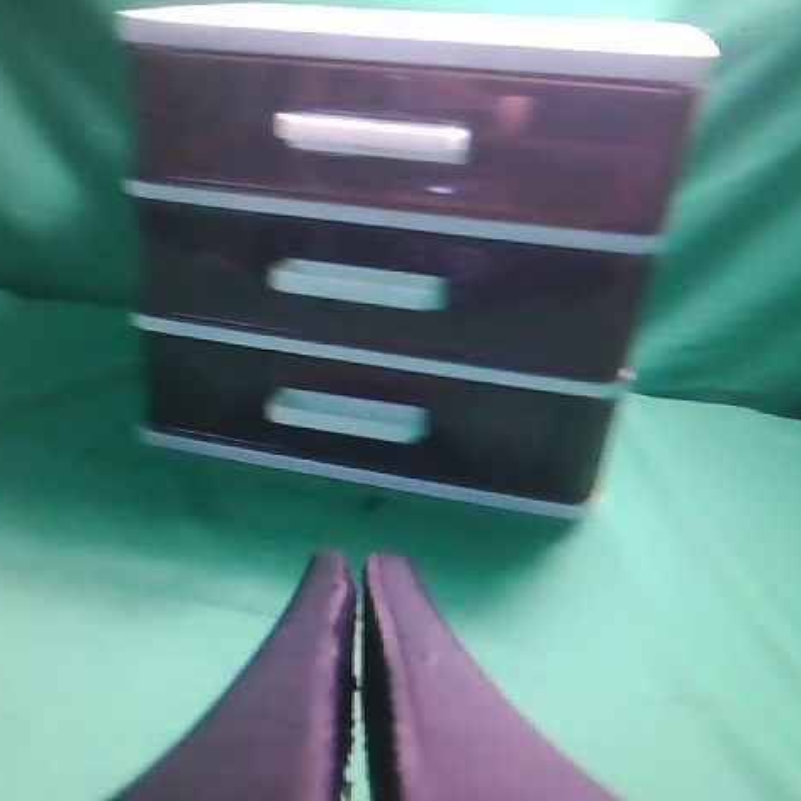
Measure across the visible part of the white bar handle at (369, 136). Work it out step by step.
Physical span ≈ 10.8 cm
Opposite edges: (272, 128), (470, 145)
Span in the image = √((470 − 272)² + (145 − 128)²) = 199 px
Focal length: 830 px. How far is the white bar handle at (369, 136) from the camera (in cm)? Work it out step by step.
Depth = focal length × physical span ÷ span in the image = 830 × 10.8 ÷ 199 = 45.0 cm
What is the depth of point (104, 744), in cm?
35.1
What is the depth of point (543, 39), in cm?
43.4
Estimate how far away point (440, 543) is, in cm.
48.0
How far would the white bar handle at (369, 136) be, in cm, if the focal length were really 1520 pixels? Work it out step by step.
Depth = focal length × physical span ÷ span in the image = 1520 × 10.8 ÷ 199 = 82.5 cm
